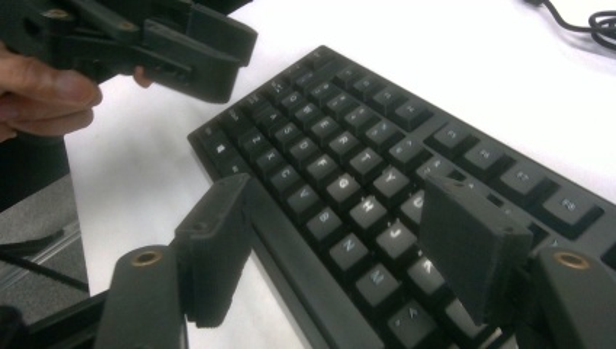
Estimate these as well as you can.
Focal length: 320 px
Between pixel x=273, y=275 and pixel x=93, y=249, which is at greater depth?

pixel x=93, y=249

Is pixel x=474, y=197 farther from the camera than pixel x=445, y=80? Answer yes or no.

no

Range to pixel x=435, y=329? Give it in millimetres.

approximately 114 millimeters

